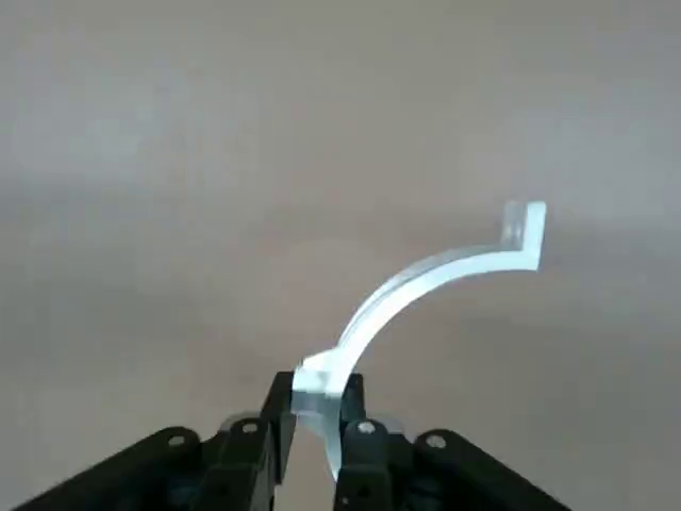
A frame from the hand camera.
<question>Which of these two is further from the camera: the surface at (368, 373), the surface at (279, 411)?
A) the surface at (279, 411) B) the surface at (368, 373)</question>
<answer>B) the surface at (368, 373)</answer>
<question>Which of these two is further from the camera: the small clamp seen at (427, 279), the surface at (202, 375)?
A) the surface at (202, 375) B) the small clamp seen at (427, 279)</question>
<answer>A) the surface at (202, 375)</answer>
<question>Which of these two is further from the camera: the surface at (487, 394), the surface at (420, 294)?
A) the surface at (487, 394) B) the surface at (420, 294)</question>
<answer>A) the surface at (487, 394)</answer>
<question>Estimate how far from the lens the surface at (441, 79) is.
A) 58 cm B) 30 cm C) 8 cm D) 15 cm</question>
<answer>B) 30 cm</answer>
